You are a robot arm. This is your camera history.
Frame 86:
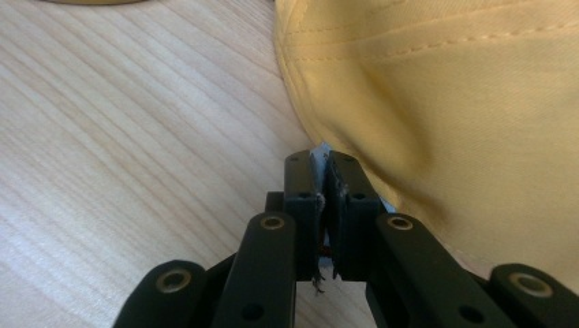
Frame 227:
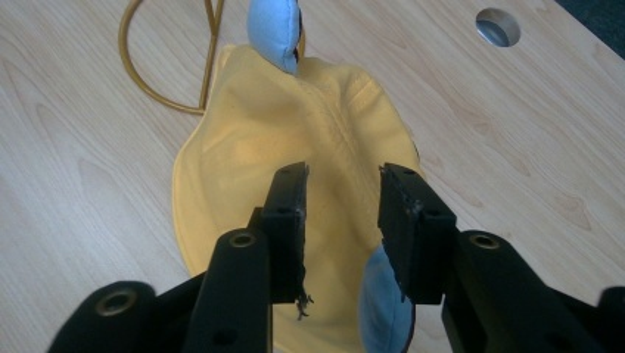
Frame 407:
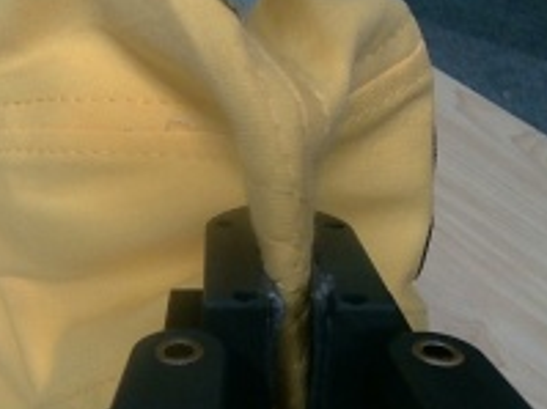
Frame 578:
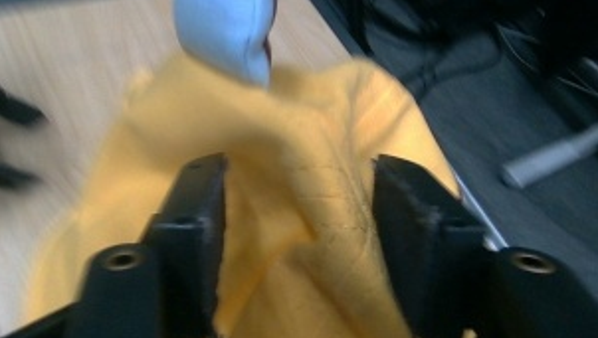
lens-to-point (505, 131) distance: 151.9 centimetres.
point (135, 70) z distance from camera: 44.2 centimetres.
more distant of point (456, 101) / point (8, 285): Point (456, 101).
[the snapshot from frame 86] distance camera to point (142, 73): 12.2 centimetres.
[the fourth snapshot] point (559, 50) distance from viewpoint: 150.4 centimetres.
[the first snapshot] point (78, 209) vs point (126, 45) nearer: Point (78, 209).
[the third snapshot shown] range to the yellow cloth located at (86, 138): 12.9 centimetres.
